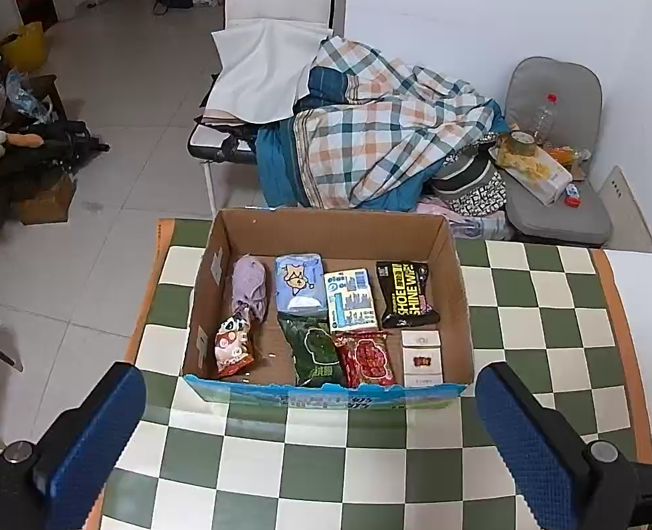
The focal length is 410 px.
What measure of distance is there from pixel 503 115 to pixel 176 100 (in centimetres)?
177.6

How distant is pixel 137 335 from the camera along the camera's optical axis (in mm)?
567

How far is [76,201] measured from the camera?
1.66 m

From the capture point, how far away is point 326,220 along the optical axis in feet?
1.91

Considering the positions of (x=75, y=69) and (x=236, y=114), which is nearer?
(x=236, y=114)

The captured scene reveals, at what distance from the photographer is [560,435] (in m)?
0.07

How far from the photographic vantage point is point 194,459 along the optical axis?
1.546 feet

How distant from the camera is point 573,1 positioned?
0.90m

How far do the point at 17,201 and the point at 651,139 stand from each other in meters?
2.50

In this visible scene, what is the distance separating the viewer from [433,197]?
1.25 meters

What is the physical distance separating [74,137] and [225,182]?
802mm

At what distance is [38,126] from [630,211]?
2.46 m

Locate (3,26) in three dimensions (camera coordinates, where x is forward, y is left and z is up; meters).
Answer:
(2.247, 2.790, 2.045)

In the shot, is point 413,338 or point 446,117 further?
point 446,117

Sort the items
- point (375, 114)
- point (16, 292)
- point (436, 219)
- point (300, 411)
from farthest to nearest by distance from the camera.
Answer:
point (16, 292), point (375, 114), point (436, 219), point (300, 411)

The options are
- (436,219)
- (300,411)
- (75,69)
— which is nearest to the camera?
(300,411)

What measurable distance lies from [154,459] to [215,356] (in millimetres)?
169

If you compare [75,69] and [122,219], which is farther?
[75,69]

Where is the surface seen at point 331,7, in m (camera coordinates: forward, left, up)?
(1.194, -0.029, 0.874)

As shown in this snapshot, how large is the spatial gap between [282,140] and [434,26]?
0.61 metres

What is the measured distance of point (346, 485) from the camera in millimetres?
465

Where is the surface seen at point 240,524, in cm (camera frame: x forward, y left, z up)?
(42.7, 10.2, -32.4)

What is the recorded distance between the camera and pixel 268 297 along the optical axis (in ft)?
1.97
